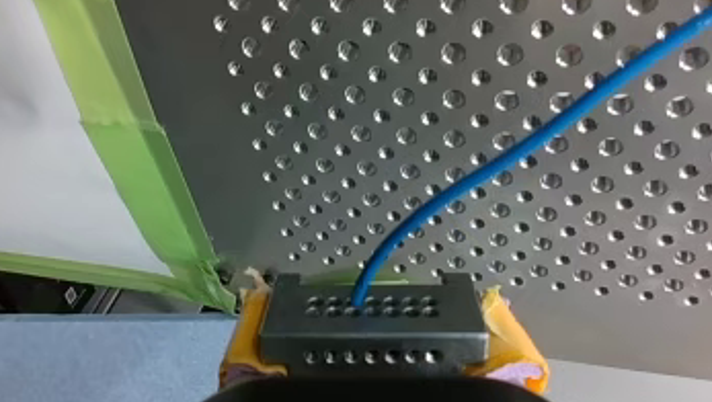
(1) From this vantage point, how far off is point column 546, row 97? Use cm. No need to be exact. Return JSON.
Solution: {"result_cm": 24}
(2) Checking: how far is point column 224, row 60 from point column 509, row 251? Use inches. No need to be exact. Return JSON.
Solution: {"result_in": 6}
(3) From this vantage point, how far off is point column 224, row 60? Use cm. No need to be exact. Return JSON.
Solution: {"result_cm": 26}
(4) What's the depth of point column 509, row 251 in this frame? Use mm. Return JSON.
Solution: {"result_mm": 301}
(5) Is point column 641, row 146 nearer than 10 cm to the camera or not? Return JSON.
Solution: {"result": false}
